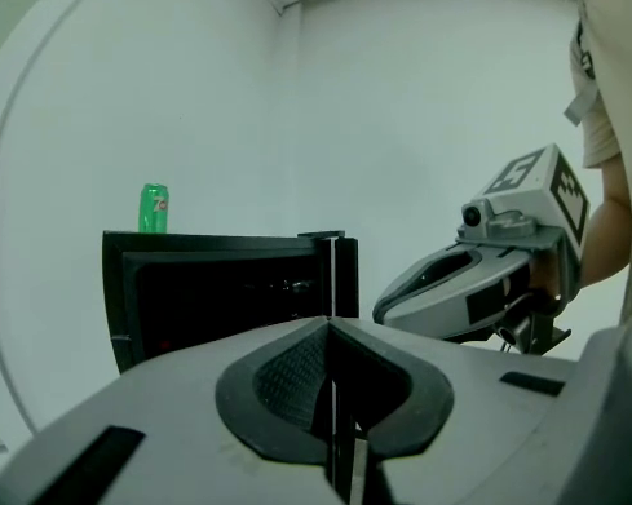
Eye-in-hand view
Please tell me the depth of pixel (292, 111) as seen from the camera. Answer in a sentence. The estimated depth of pixel (292, 111) from the camera is 81.0 cm.
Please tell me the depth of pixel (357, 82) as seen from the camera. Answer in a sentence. The estimated depth of pixel (357, 82) from the camera is 71.0 cm.
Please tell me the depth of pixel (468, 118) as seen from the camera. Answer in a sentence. The estimated depth of pixel (468, 118) from the camera is 56.3 cm.
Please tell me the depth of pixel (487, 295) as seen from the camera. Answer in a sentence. The estimated depth of pixel (487, 295) from the camera is 9.5 cm.
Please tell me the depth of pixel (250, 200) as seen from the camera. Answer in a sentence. The estimated depth of pixel (250, 200) from the camera is 79.5 cm.
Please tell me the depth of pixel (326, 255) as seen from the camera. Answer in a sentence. The estimated depth of pixel (326, 255) from the camera is 41.0 cm.
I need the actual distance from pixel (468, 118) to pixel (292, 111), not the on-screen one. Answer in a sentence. Taking depth into account, pixel (468, 118) and pixel (292, 111) are 80.9 cm apart.
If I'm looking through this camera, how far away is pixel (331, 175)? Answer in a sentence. The picture puts pixel (331, 175) at a depth of 77.1 cm.
